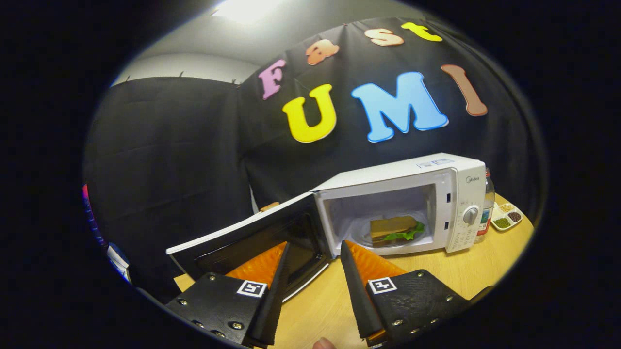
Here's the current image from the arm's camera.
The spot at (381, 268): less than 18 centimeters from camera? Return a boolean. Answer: True
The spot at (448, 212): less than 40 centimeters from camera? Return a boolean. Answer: True
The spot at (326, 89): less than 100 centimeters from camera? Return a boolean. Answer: True
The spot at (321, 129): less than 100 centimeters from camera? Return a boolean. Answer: True
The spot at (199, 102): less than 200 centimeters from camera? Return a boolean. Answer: True
